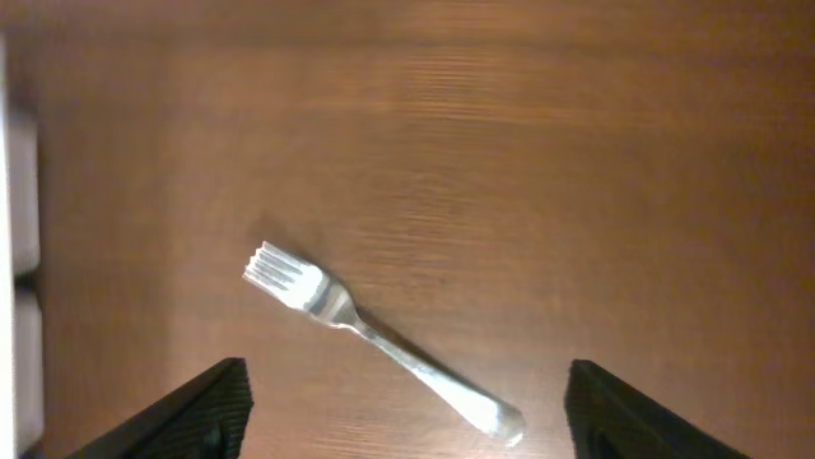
the thin metal utensil at (303, 287) lateral offset from jaws: left: 6.2 cm
lens-to-thin metal utensil at (303, 287) distance: 25.1 cm
